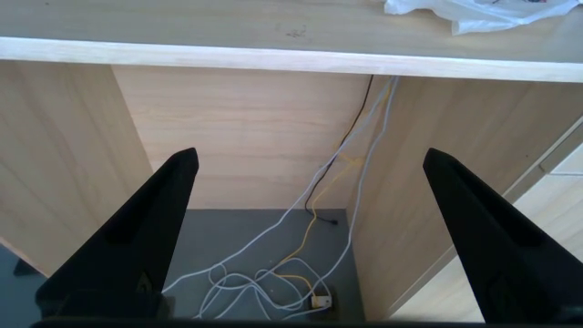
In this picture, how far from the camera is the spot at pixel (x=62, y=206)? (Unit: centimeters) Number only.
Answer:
62.2
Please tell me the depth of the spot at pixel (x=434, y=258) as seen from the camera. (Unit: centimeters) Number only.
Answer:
63.4
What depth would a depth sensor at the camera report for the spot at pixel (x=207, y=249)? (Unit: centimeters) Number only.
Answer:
112.1
